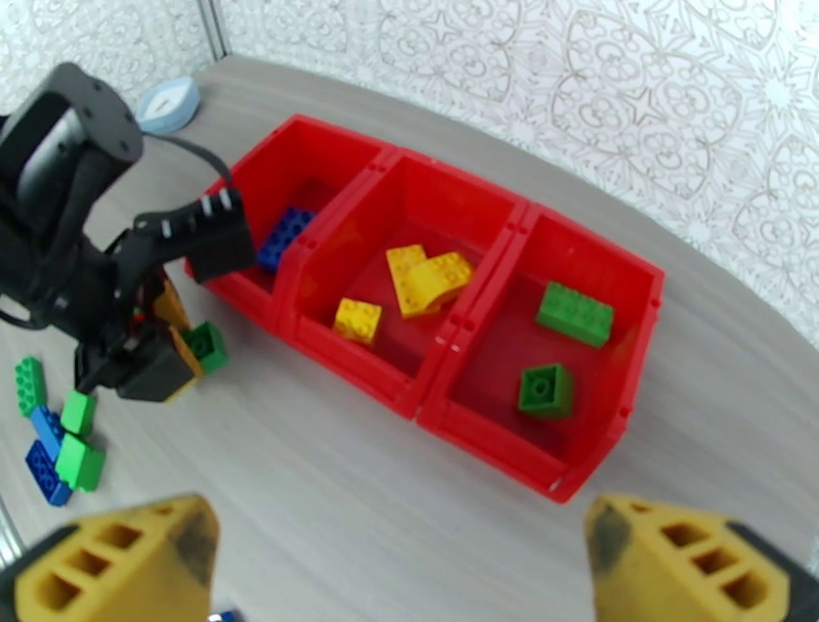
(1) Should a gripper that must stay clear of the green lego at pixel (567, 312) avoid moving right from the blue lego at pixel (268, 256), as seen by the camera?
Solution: yes
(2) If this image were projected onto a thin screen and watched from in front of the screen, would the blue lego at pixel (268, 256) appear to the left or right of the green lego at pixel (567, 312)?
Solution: left
